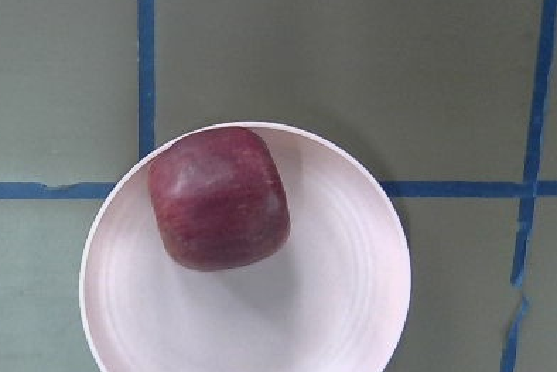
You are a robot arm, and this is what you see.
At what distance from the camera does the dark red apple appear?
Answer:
12.9 inches
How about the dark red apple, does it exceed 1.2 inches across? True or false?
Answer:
true
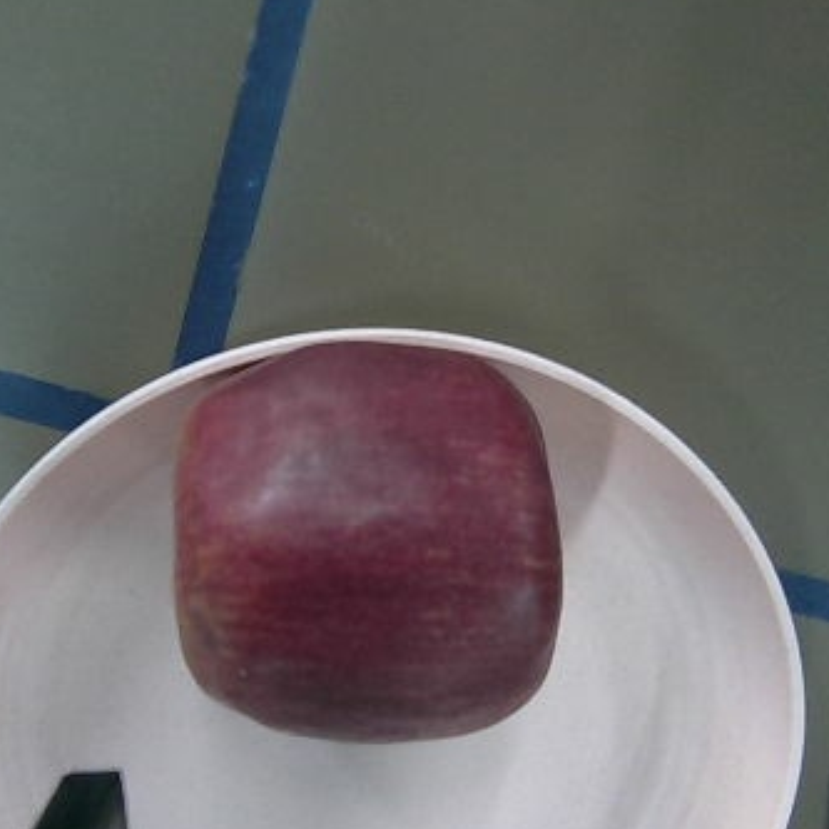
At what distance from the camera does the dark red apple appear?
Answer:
7.4 inches
